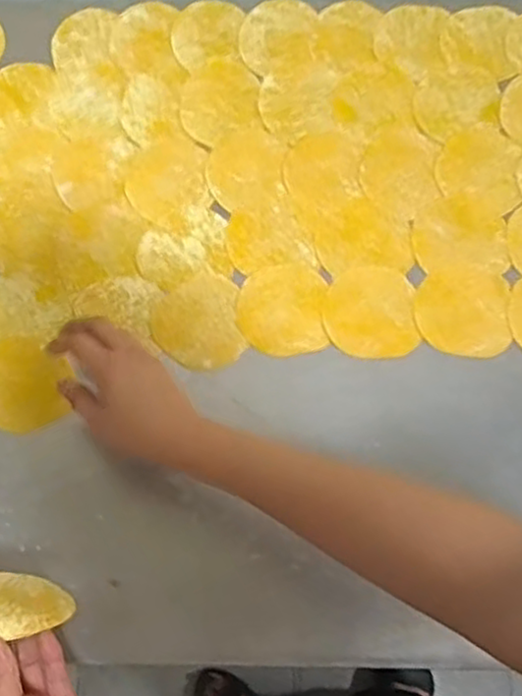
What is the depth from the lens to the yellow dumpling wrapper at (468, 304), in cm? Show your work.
Edge pixels: (414, 309), (507, 309)
Physical size across the line of sight ≈ 7.9 cm
Apparent size = 507 − 414 = 93 px
Focal length ≈ 700 px
Distance = focal length × physical size / apparent size = 700 × 7.9 / 93 = 59.5 cm
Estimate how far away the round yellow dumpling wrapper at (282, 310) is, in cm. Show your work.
Edge pixels: (236, 307), (324, 306)
Physical size across the line of sight ≈ 7.6 cm
Apparent size = √((324 − 236)² + (307 − 306)²) = 88 px
Distance = focal length × physical size / apparent size = 700 × 7.6 / 88 = 60.5 cm
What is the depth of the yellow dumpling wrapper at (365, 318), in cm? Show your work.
Edge pixels: (322, 315), (414, 315)
Physical size across the line of sight ≈ 7.8 cm
Apparent size = 414 − 322 = 92 px
Distance = focal length × physical size / apparent size = 700 × 7.8 / 92 = 59.3 cm
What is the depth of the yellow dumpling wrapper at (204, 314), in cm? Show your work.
Edge pixels: (204, 271), (203, 370)
Physical size across the line of sight ≈ 8.5 cm
Apparent size = √((204 − 203)² + (370 − 271)²) = 99 px
Distance = focal length × physical size / apparent size = 700 × 8.5 / 99 = 60.1 cm
